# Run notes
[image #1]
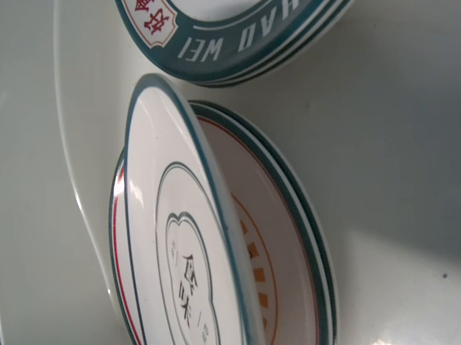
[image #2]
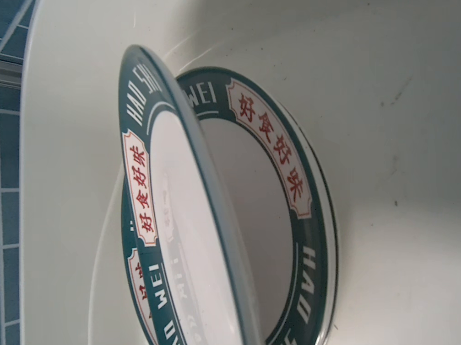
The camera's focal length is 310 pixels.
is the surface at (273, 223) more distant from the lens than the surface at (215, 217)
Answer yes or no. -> yes
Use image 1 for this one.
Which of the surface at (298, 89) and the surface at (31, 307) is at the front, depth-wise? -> the surface at (298, 89)
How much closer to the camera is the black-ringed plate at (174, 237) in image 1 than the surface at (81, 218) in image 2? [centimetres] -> 9.3 centimeters
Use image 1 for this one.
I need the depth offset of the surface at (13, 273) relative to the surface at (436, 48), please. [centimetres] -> 12.1 centimeters
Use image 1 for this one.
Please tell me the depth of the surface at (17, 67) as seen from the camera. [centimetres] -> 19.6 centimeters
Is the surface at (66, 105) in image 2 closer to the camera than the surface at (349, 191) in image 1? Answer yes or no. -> no
